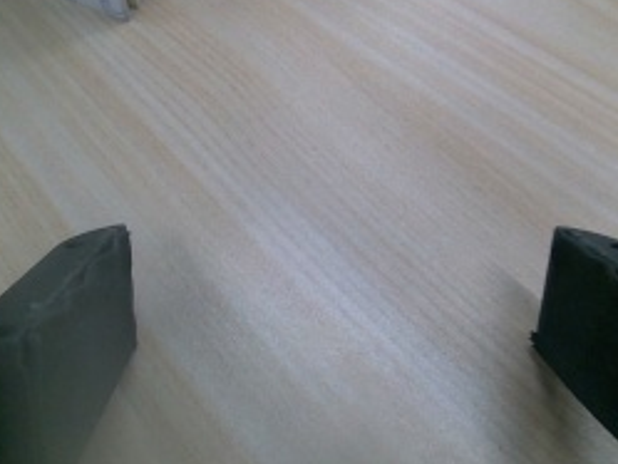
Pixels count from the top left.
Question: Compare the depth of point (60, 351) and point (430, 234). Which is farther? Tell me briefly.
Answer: point (430, 234)

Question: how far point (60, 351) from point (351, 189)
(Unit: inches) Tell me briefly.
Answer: Around 2.8 inches.

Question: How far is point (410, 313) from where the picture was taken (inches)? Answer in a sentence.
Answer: It's about 4.2 inches away.

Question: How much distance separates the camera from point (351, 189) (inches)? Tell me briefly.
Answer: Roughly 4.7 inches from the viewpoint.

